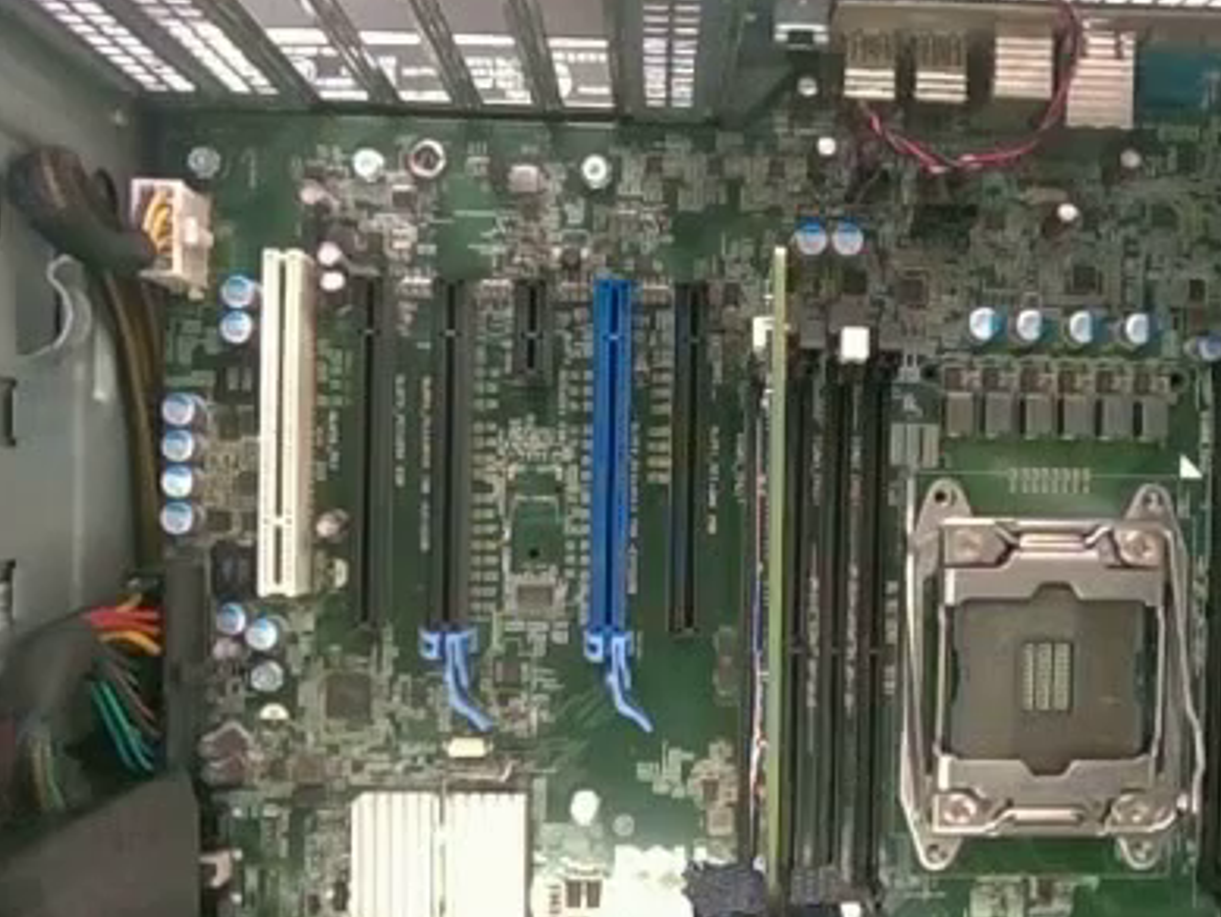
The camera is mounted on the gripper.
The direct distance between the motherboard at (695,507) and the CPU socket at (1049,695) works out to 10.6cm.
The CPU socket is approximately 7.6cm in width.
